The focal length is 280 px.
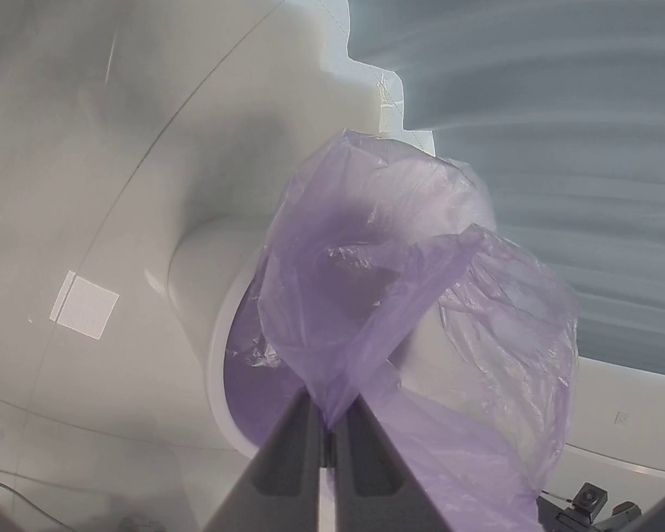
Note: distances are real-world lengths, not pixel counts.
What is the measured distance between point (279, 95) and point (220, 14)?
155 mm

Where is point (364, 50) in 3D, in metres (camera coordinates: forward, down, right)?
(0.412, -0.380, 0.060)

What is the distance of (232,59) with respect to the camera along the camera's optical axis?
323 millimetres

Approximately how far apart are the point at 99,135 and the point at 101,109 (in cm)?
3.2

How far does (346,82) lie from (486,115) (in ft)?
0.923

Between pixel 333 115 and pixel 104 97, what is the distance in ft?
1.215

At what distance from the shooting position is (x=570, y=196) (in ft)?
1.738

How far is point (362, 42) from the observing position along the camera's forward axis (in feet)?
1.324

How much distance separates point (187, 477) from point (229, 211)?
0.446m

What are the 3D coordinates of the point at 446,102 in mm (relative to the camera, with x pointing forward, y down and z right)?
(493, -329, 237)

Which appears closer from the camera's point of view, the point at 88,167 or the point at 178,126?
the point at 88,167

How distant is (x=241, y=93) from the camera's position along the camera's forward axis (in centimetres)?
34.6

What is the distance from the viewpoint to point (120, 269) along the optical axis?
285mm

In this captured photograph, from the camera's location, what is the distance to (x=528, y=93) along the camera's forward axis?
378 mm

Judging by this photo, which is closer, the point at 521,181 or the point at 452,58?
the point at 452,58

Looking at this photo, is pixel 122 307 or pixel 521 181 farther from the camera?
pixel 521 181

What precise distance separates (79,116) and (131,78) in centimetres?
7.8

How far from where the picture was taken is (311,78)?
1.379 ft

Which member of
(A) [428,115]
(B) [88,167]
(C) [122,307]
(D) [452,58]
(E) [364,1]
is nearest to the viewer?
(B) [88,167]

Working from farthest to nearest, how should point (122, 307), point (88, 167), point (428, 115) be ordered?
point (428, 115) > point (122, 307) > point (88, 167)

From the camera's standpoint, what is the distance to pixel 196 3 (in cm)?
26.4

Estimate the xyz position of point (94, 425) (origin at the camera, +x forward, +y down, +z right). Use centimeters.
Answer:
(27.5, 22.3, -31.5)

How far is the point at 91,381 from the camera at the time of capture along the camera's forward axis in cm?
27.2
